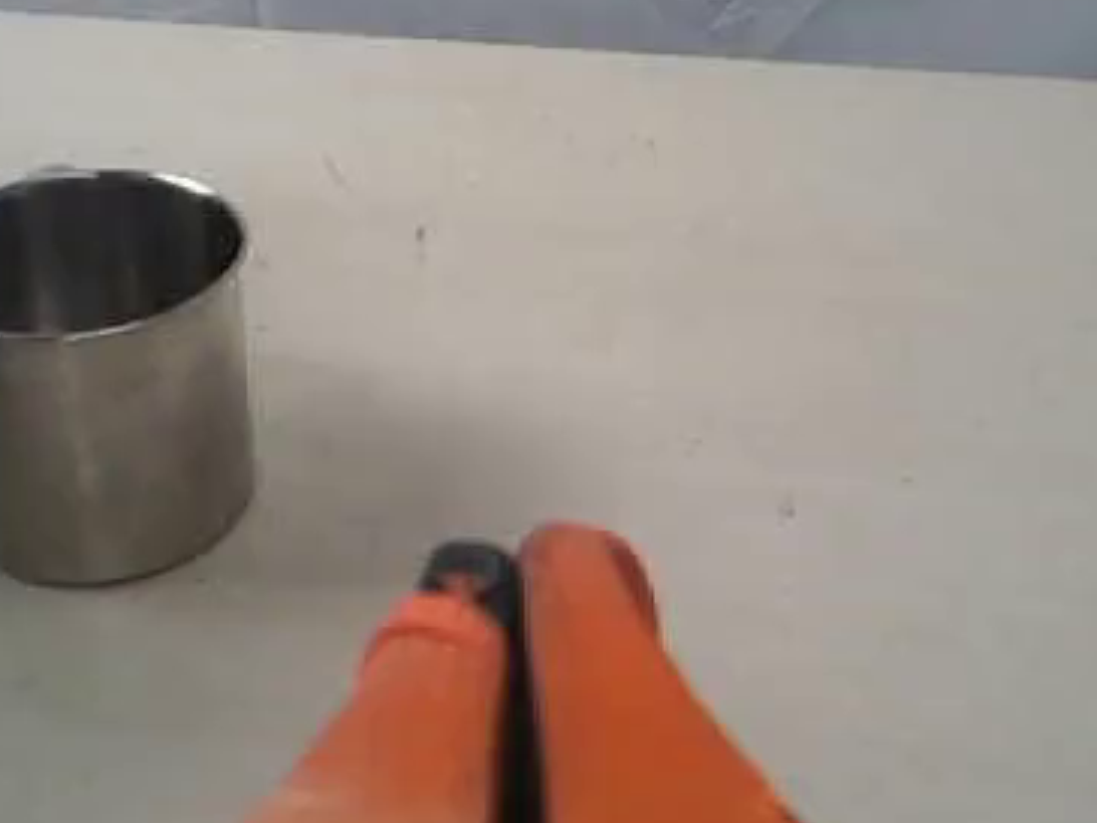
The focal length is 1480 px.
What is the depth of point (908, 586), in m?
0.402
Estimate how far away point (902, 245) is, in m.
0.556
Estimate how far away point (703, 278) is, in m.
0.533
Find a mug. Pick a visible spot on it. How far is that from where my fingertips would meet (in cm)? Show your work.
Where the fingertips would meet: at (522, 645), depth: about 12.0 cm
Mug: at (88, 375), depth: about 35.8 cm
Ahead = object depth - fingertip depth = 35.8 - 12.0 = 23.8 cm
Right of the fingertips: about -10.5 cm
Down from the fingertips: about -0.2 cm
Total distance = sqrt(ahead^2 + right^2 + down^2) = sqrt(23.8^2 + (-10.5)^2 + (-0.2)^2) = 26.0 cm
